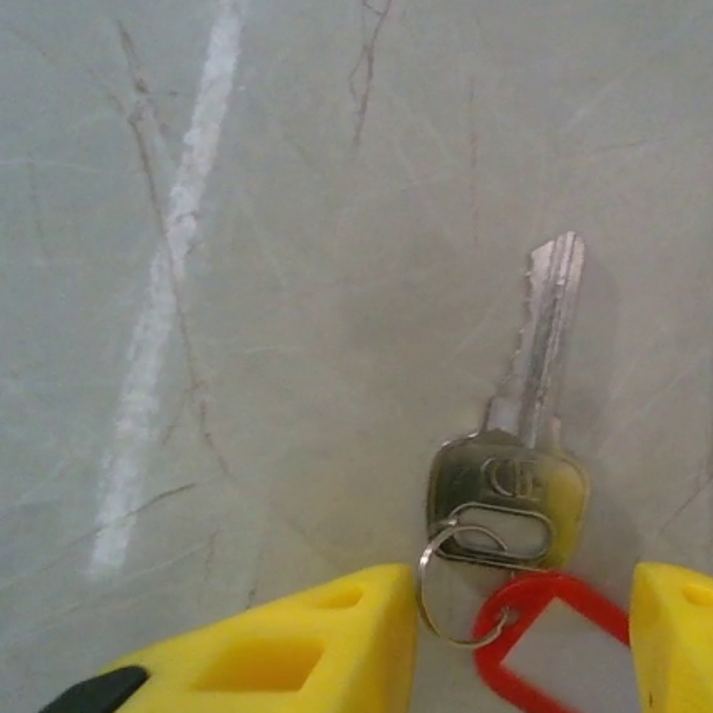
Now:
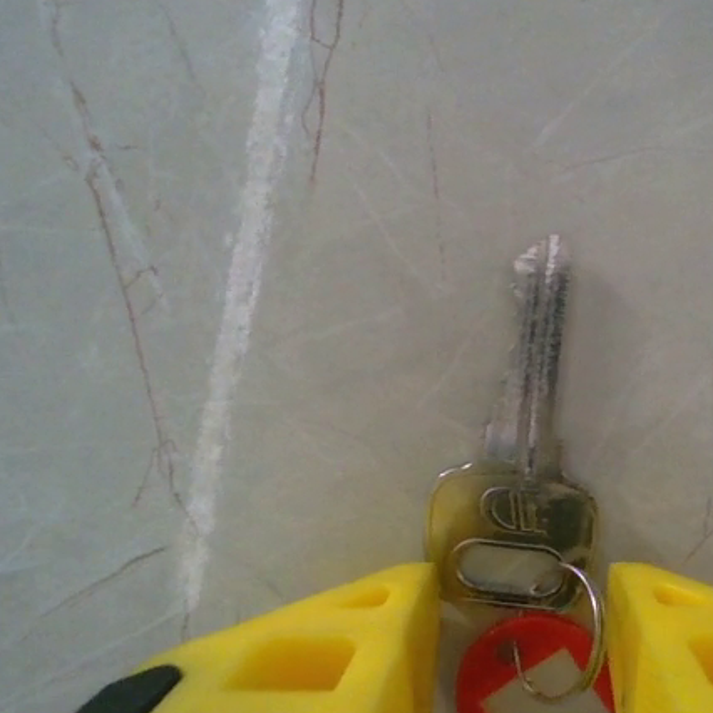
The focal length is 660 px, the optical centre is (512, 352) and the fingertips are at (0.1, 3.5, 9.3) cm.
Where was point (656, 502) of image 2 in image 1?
[654, 461]
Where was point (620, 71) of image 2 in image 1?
[649, 64]
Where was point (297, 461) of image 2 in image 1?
[326, 408]
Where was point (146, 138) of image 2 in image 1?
[193, 84]
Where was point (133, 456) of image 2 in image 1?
[165, 395]
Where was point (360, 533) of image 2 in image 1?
[380, 481]
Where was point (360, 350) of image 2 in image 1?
[393, 306]
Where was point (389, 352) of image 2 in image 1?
[420, 310]
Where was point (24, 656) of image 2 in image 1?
[47, 585]
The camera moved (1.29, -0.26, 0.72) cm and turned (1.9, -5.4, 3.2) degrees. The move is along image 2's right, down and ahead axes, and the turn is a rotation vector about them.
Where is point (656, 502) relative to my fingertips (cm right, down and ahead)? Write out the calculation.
Match in image 1: (654, 461)
Lens distortion: small
Without the rotation = (654, 461) rotated by (-1.9, 5.4, -3.2) degrees = (728, 477)
Shift in x = 728 - 656 = 72 px
Pixels from centre = 728 - 512 = 216 px
Depth = (focal length × move right - pixels from centre × move ahead) / shift = (660 × 1.29 - 216 × 0.72) / 72 = (851.4 - 155.52) / 72 = 695.88 / 72 = 9.7 cm
Right of the camera = (x - centre x) × depth / focal length = (656 - 512) × 9.7 / 660 = 2.1 cm
Down from the camera = (y - centre y) × depth / focal length = (502 - 352) × 9.7 / 660 = 2.2 cm
Offset = (right, down, depth) - fingertips = (2.1, 2.2, 9.7) - (0.1, 3.5, 9.3) = (2.0, -1.3, 0.4) cm
If I closed now, would that point be between the fingertips? maybe
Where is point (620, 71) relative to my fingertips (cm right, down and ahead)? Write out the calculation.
Match in image 1: (649, 64)
Lens distortion: small
Without the rotation = (649, 64) rotated by (-1.9, 5.4, -3.2) degrees = (697, 74)
Shift in x = 697 - 620 = 77 px
Pixels from centre = 697 - 512 = 185 px
Depth = (focal length × move right - pixels from centre × move ahead) / shift = (660 × 1.29 - 185 × 0.72) / 77 = (851.4 - 133.2) / 77 = 718.2 / 77 = 9.3 cm
Right of the camera = (x - centre x) × depth / focal length = (620 - 512) × 9.3 / 660 = 1.5 cm
Down from the camera = (y - centre y) × depth / focal length = (71 - 352) × 9.3 / 660 = -4.0 cm
Offset = (right, down, depth) - fingertips = (1.5, -4.0, 9.3) - (0.1, 3.5, 9.3) = (1.4, -7.5, 0.0) cm
If I closed now, would that point be between the fingertips? no
